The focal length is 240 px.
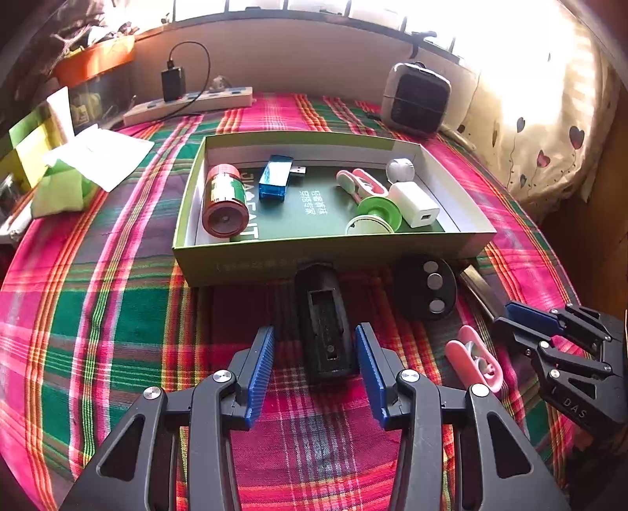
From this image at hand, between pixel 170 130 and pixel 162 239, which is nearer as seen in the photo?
pixel 162 239

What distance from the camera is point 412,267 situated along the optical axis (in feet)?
0.497

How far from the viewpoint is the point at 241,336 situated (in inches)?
4.90

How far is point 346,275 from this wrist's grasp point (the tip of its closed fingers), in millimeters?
46

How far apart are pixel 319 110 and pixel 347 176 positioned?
27.4cm

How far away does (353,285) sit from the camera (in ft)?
0.507

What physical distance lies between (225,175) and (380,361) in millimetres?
151

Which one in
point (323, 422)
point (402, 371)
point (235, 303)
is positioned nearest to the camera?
point (402, 371)

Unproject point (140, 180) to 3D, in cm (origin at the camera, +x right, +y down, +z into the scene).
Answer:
(-18.3, -9.1, 19.6)

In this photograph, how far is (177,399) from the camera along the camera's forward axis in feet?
0.215

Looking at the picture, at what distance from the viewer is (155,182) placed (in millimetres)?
192

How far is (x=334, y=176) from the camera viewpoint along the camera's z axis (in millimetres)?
226

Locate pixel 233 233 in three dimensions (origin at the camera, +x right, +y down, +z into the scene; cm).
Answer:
(-5.4, -2.3, 15.7)

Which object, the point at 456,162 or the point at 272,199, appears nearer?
the point at 272,199

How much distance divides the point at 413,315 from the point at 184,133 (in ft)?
1.149

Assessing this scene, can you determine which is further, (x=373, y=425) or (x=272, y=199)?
(x=272, y=199)

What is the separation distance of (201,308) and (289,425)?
8.1cm

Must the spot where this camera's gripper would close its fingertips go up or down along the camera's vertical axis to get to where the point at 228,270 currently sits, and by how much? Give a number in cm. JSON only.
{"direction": "up", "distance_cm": 3.3}

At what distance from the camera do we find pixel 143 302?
0.125m

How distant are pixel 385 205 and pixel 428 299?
70 mm

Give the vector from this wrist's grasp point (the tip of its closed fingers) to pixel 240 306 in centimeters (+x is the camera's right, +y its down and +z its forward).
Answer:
(-4.2, -1.2, 0.5)

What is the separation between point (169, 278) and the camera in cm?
13.7

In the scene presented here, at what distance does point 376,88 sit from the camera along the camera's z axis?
18.20 inches

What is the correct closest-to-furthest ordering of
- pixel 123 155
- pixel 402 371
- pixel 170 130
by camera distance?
pixel 402 371, pixel 123 155, pixel 170 130

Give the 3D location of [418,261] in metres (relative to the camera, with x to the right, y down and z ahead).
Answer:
(0.070, -0.004, 0.152)

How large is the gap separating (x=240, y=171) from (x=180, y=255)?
0.131 meters

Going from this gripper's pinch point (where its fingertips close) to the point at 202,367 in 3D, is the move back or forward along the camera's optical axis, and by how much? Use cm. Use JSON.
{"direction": "back", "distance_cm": 2.0}
